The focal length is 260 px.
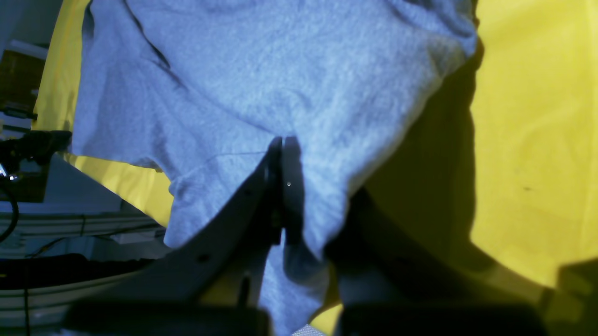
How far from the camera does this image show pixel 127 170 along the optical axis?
1.134 ft

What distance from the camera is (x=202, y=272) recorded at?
55 millimetres

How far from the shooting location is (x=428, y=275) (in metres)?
0.056

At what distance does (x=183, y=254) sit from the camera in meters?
0.061

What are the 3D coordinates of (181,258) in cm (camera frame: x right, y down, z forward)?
(-2.8, 2.1, 6.0)

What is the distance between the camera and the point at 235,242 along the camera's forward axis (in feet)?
0.212

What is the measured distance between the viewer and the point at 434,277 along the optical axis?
56 millimetres

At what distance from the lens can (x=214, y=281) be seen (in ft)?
0.176

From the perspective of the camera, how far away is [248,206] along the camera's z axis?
7.8 cm

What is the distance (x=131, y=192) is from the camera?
33.5 centimetres
